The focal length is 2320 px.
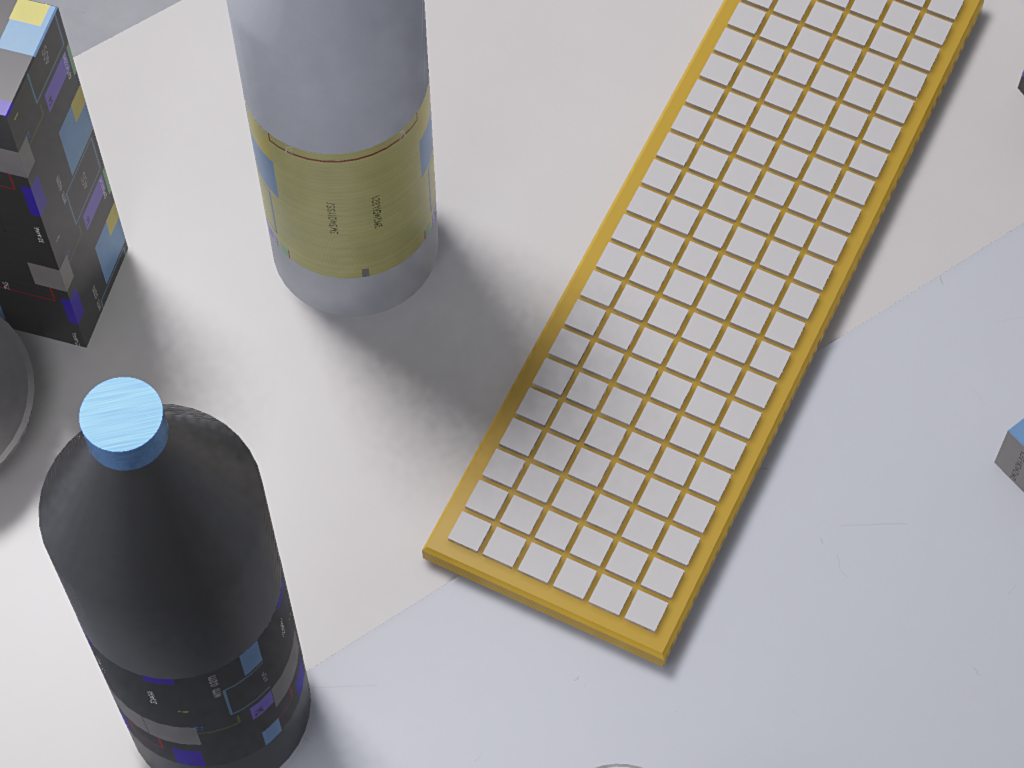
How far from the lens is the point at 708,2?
51.22 inches

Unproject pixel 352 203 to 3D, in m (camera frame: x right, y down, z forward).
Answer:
(-0.076, -0.086, 1.111)

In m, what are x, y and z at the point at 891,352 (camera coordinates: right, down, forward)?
(0.196, -0.016, 1.199)

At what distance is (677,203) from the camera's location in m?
1.22

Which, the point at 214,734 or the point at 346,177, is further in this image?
the point at 346,177

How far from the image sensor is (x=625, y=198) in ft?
4.02

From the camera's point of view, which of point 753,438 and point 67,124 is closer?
point 67,124

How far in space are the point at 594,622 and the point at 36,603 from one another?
27.3 cm

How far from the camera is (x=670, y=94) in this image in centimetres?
127.3

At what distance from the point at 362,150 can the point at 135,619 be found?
0.909 ft

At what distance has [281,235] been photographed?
1164 mm

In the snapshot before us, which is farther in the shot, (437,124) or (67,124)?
(437,124)

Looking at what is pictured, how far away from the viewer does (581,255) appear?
1.23 meters

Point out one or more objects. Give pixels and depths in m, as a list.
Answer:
- keyboard (697, 313): 1.194 m

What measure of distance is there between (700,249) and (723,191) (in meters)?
0.04

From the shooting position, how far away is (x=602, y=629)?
111.5 cm

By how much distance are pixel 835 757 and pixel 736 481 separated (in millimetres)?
145

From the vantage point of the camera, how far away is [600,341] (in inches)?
46.70
